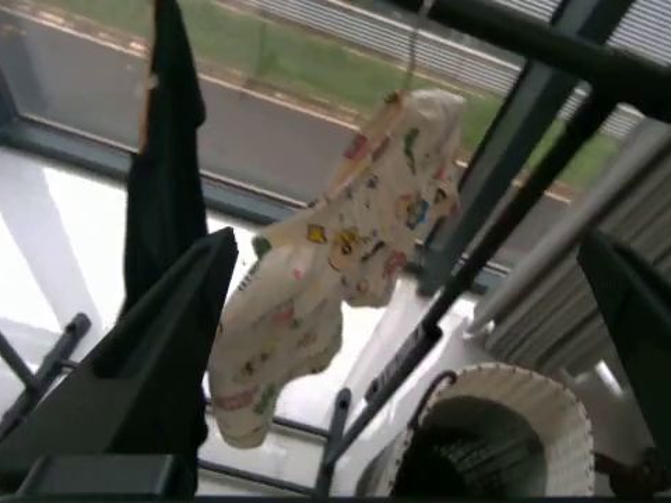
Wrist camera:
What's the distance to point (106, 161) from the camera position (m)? 1.41 m.
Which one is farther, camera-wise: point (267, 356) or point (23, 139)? Point (23, 139).
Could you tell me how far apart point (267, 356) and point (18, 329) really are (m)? 1.01 m.
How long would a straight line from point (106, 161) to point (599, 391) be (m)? 1.68 m.
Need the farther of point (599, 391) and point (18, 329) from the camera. Point (599, 391).
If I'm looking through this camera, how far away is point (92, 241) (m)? 1.30 m.
